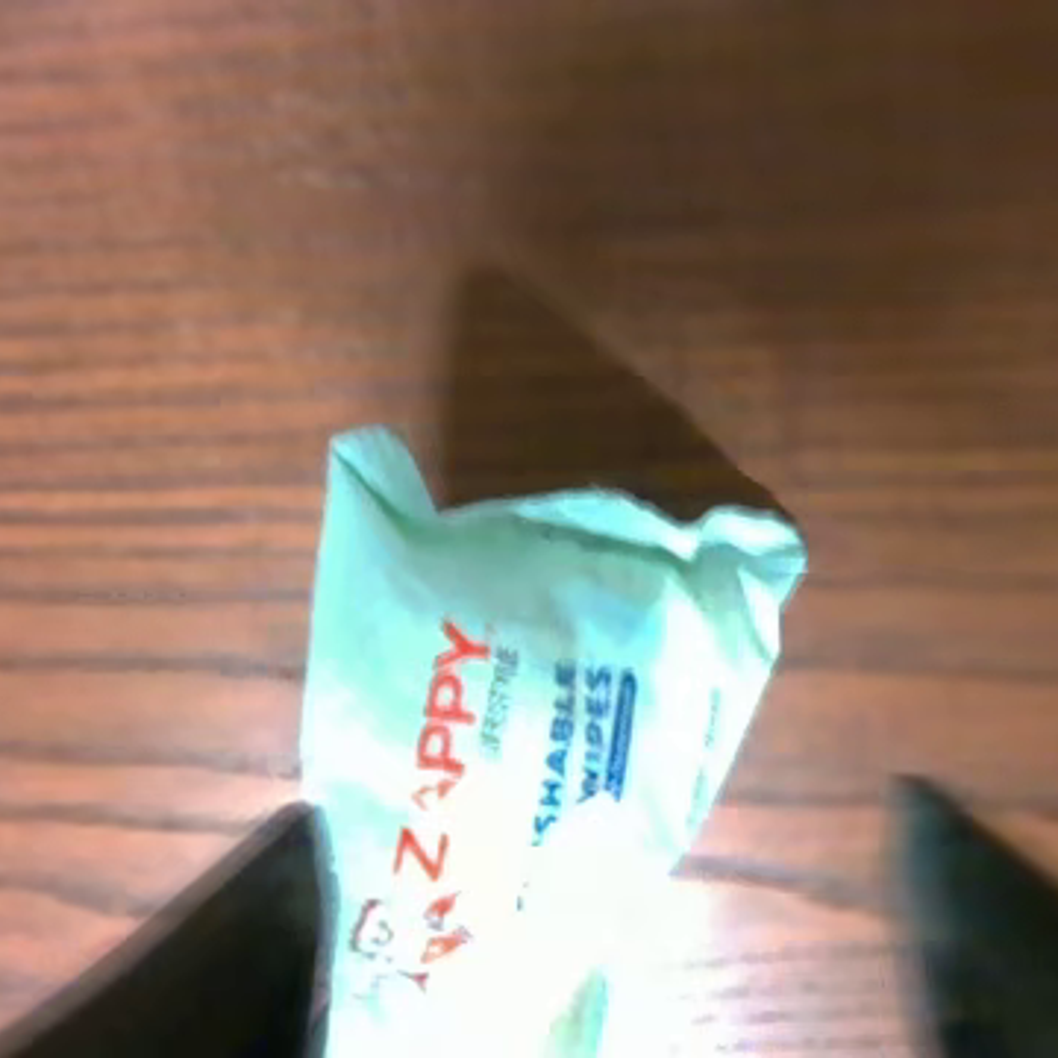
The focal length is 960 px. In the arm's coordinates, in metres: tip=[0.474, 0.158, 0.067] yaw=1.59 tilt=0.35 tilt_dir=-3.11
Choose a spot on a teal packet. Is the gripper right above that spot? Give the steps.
Teal packet: pixel (527, 765)
Spot straight below the gripper: (589, 740)
Offset right in the image ~ -0.009 m
Offset up in the image ~ -0.003 m
Image right, in the arm's axes = (cos(yaw), sin(yaw)) = (cos(1.59), sin(1.59)) = (-0.019, 1.000)
Image up, in the arm's axes = (-sin(yaw), cos(yaw)) = (-1.000, -0.019)
Move = offset right * image right + offset up * image up = -0.009 * (-0.019, 1.000) + (-0.003) * (-1.000, -0.019) = (0.003, -0.009) m
Target = tip + move = (0.474, 0.158) + (0.003, -0.009) = (0.477, 0.149) m
Distance to move = sqrt(0.003**2 + (-0.009)**2) = 0.009 m
Lined up (within 0.02 m)? 0.009 < 0.02, so yes
